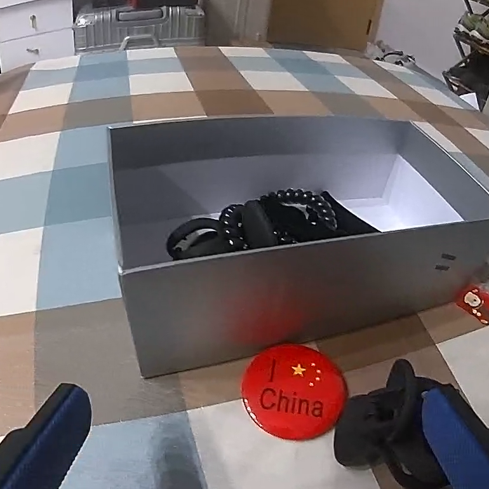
Between the round red badge near (292, 387) and the grey box near (221, 307), what's the distance, in centimeters? Roughly is fine. Don't use digits.
five centimetres

How wide does the hand have to open to take the round red badge, in centimeters? Roughly is fine. Don't use digits.
four centimetres

So how far away from us is the grey box near (221, 307) in this picture, in centimeters? Roughly is fine. Don't use digits.
fourteen centimetres

